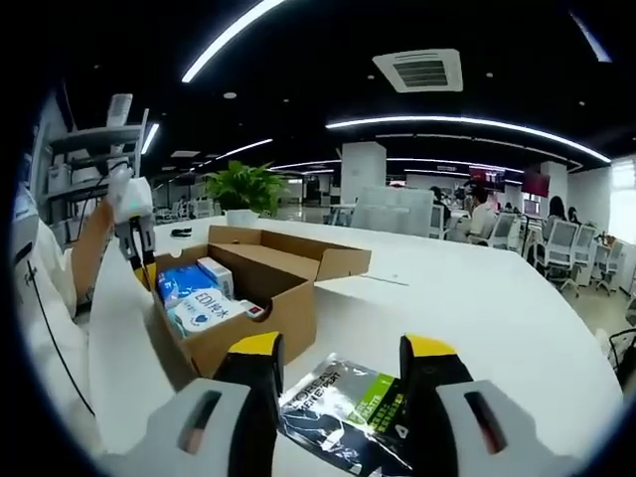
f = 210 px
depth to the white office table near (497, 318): 0.27m.
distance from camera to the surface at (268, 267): 0.27m.
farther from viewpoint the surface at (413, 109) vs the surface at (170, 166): The surface at (170, 166).
